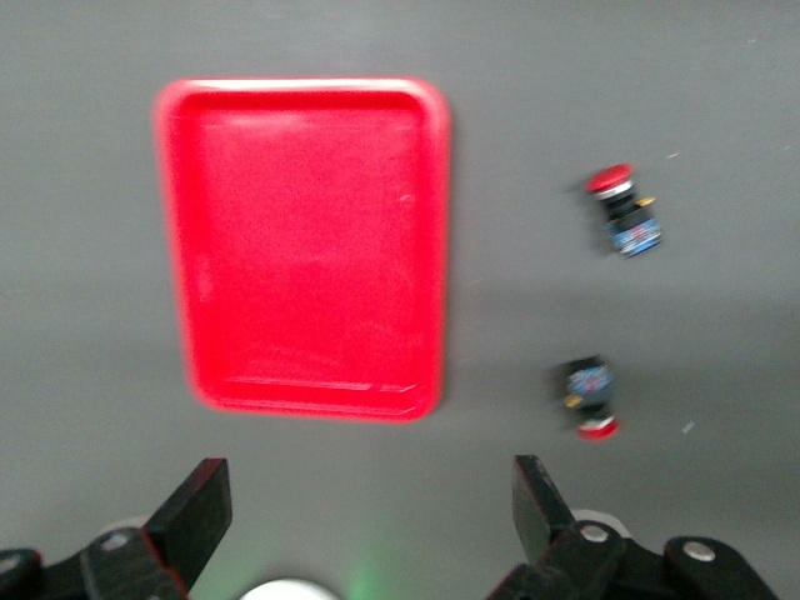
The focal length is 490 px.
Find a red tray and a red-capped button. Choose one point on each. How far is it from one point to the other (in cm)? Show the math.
Red tray: pixel (306, 184), depth ≈ 47.3 cm
Red-capped button: pixel (615, 175), depth ≈ 41.9 cm
Offset across the image ≈ 27.9 cm
Depth offset = 47.3 − 41.9 = 5.4 cm
Total distance = √(offset across the image² + depth offset²) = √(27.9² + 5.4²) = 28.4 cm
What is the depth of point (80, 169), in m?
0.49
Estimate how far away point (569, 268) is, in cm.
47.2
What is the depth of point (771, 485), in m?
0.52
